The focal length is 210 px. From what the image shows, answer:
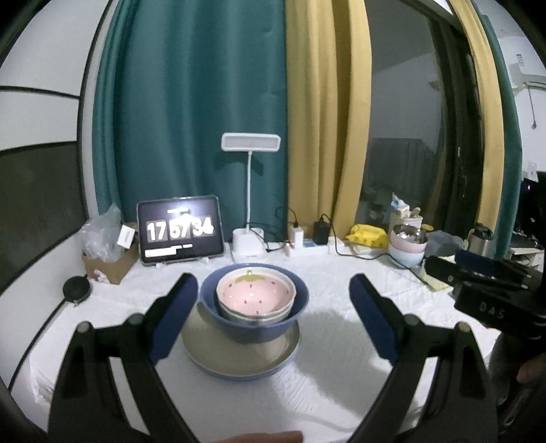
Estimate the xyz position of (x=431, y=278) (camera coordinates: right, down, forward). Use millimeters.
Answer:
(417, 153, 412)

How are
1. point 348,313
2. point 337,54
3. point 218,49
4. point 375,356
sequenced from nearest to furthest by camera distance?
point 375,356
point 348,313
point 218,49
point 337,54

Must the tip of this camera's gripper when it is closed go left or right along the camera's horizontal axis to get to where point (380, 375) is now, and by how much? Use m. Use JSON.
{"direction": "right", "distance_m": 0.171}

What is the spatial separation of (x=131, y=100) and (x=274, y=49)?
1.503 feet

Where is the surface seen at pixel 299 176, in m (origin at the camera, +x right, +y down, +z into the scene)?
(0.085, -0.132, 0.614)

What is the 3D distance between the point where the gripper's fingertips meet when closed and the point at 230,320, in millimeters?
184

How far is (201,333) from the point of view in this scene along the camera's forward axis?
0.983ft

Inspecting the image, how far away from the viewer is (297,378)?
0.799 feet

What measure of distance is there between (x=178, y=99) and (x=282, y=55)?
1.133 feet

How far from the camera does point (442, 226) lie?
3.257ft

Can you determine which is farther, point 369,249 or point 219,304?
point 369,249

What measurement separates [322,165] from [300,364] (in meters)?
0.543

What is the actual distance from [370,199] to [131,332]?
3.499 ft

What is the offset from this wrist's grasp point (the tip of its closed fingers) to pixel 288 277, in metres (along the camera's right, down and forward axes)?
(0.029, 0.061, 0.210)

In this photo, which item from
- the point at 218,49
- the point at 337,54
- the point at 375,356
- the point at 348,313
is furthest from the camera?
the point at 337,54

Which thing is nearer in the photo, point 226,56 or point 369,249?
point 226,56

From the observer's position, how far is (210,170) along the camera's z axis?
0.596 metres

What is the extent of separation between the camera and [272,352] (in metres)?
0.276

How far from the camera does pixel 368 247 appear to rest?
0.618 metres

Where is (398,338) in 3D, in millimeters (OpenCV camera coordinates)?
(50, 47, 62)

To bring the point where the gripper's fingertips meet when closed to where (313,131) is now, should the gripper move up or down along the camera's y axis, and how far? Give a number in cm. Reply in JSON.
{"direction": "up", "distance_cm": 27.8}

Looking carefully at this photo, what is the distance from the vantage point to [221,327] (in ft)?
0.892

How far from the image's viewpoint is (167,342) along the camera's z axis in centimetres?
7.2

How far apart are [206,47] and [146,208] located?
514 mm

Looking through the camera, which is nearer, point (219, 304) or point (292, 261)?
point (219, 304)

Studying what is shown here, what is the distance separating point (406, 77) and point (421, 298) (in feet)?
4.072

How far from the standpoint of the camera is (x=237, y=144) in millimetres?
503
